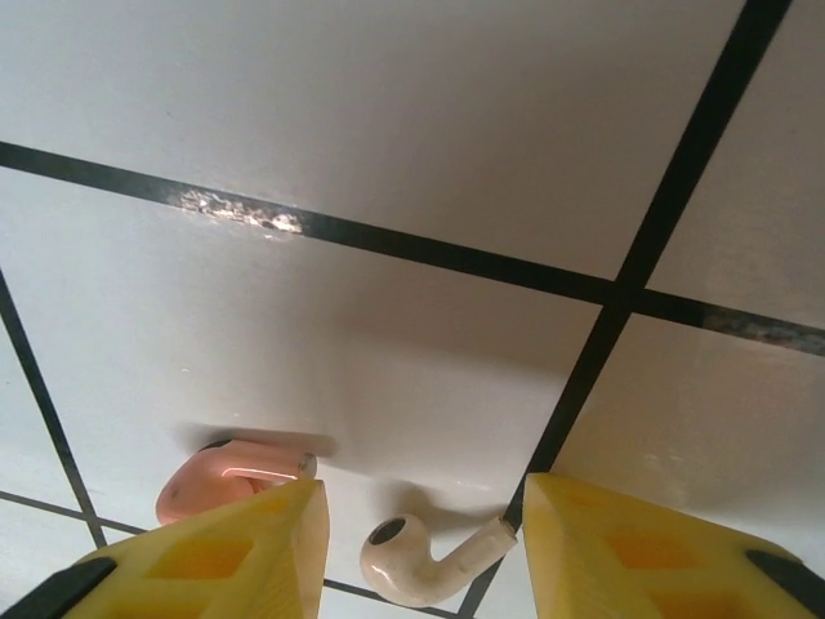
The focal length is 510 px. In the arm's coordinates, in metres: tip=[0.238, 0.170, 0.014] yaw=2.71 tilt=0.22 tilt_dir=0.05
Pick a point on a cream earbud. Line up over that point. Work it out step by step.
Cream earbud: pixel (426, 564)
Spot straight below the gripper: (428, 479)
Gap right in the image ≈ 0.001 m
Gap up in the image ≈ -0.016 m
Image right, in the arm's axes = (cos(yaw), sin(yaw)) = (cos(2.71), sin(2.71)) = (-0.908, 0.418)
Image up, in the arm's axes = (-sin(yaw), cos(yaw)) = (-0.418, -0.908)
Move = gap right * image right + gap up * image up = 0.001 * (-0.908, 0.418) + (-0.016) * (-0.418, -0.908) = (0.006, 0.015) m
Goal = tip + move = (0.238, 0.170) + (0.006, 0.015) = (0.244, 0.185) m
Length of the move = sqrt(0.006^2 + 0.015^2) = 0.016 m
Lined up before moving (within 0.02 m)? 0.016 < 0.02, so yes
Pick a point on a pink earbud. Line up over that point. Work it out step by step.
Pink earbud: pixel (232, 475)
Spot straight below the gripper: (428, 479)
Gap right in the image ≈ -0.037 m
Gap up in the image ≈ 0.002 m
Image right, in the arm's axes = (cos(yaw), sin(yaw)) = (cos(2.71), sin(2.71)) = (-0.908, 0.418)
Image up, in the arm's axes = (-sin(yaw), cos(yaw)) = (-0.418, -0.908)
Move = gap right * image right + gap up * image up = -0.037 * (-0.908, 0.418) + 0.002 * (-0.418, -0.908) = (0.033, -0.017) m
Goal = tip + move = (0.238, 0.170) + (0.033, -0.017) = (0.271, 0.153) m
Length of the move = sqrt(0.033^2 + (-0.017)^2) = 0.037 m
Lined up before moving (within 0.02 m)? 0.037 >= 0.02, so no
